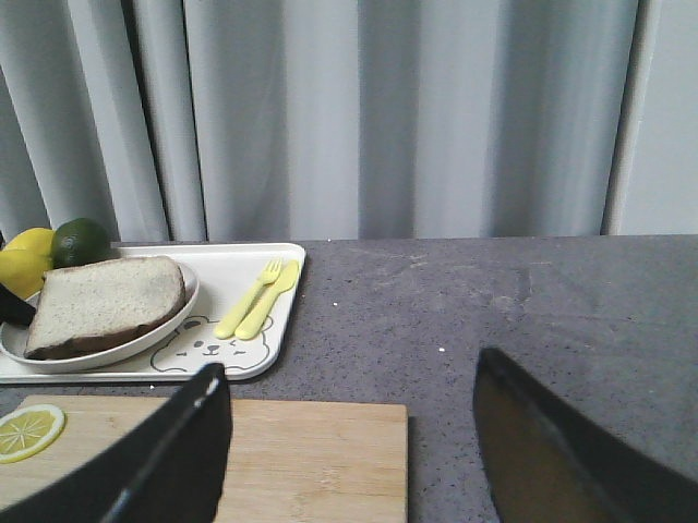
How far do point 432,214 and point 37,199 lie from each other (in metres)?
0.58

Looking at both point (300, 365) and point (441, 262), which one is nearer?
point (300, 365)

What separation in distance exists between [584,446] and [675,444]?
15.73 inches

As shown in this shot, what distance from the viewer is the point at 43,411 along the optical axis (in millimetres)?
439

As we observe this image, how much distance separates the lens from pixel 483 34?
0.63m

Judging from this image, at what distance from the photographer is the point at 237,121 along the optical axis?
704mm

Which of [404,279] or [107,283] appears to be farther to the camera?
[404,279]

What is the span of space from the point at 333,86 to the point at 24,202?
0.50 metres

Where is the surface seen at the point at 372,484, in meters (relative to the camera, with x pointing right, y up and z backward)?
(0.018, -0.157, -0.361)

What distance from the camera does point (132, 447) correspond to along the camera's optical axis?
0.264ft

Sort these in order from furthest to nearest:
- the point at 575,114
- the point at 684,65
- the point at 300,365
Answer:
the point at 575,114, the point at 684,65, the point at 300,365

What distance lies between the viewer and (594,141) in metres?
0.68

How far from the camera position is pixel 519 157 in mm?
704

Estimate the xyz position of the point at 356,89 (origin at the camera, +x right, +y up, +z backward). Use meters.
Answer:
(0.013, 0.197, -0.665)

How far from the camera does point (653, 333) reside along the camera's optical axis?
20.24 inches

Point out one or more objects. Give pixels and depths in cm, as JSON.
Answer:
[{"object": "tray", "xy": [274, 328], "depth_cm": 54.5}, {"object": "sandwich", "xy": [104, 300], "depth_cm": 53.2}]

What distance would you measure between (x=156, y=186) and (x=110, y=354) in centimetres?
31.7

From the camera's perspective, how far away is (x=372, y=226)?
75.9 cm
